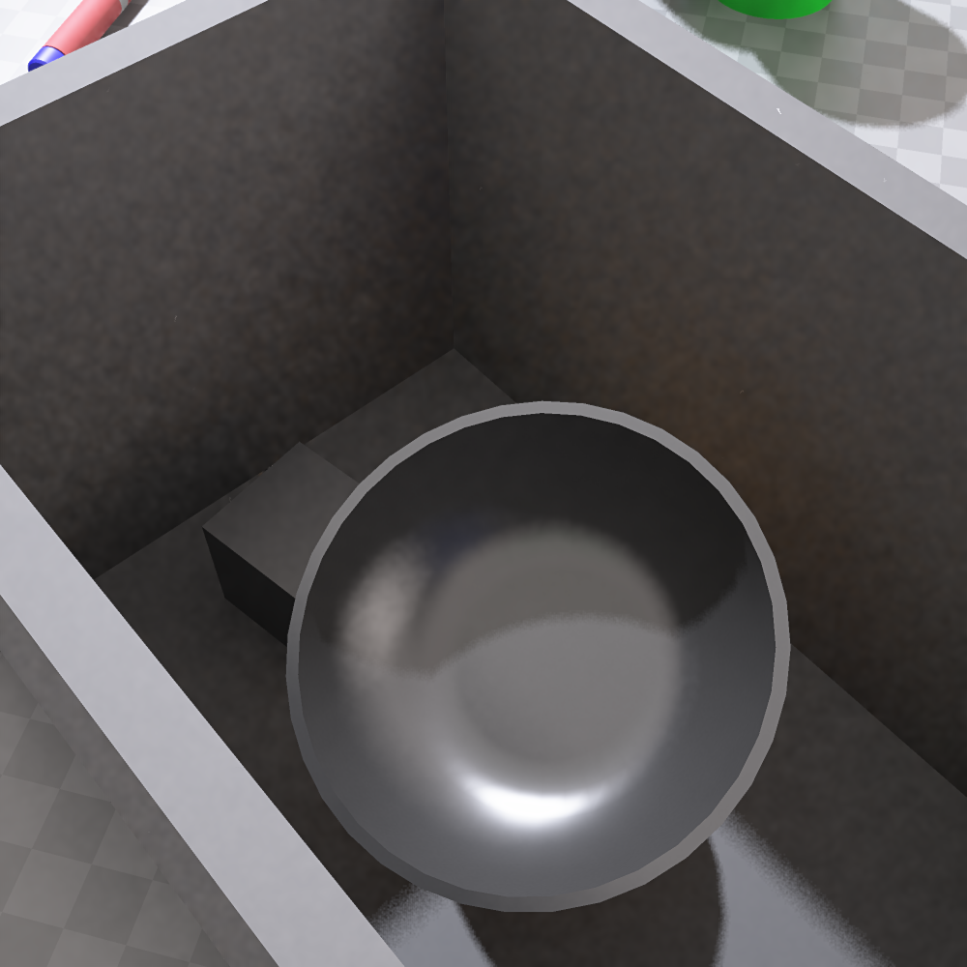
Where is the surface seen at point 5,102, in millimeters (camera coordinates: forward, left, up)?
(288, 108, 86)

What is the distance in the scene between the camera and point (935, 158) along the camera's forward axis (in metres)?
0.534

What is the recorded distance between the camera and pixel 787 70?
1.866 feet

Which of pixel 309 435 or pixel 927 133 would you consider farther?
pixel 927 133

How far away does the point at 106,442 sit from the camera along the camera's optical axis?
0.372m

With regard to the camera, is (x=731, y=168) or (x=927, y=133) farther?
(x=927, y=133)

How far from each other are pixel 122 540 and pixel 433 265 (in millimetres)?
136

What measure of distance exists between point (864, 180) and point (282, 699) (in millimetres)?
223

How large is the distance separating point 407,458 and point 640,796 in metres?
0.094

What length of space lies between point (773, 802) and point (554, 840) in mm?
107

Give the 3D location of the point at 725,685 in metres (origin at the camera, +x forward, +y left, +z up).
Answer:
(0.283, -0.054, -0.045)

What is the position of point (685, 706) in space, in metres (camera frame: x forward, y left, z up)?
(0.290, -0.046, -0.051)

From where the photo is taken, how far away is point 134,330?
351 millimetres

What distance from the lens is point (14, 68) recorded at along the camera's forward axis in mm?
570

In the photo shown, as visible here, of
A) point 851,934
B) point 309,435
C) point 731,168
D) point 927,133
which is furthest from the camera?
point 927,133

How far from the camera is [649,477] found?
296mm

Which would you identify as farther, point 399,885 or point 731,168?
point 399,885

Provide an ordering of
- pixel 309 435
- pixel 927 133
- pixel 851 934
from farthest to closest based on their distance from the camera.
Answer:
pixel 927 133 > pixel 309 435 > pixel 851 934

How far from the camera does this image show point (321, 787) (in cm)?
28.1

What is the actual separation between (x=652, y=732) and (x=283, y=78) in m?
0.190

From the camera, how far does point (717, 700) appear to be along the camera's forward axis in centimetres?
28.3

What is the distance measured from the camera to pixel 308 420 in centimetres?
43.4

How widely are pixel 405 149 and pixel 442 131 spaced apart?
0.014 m
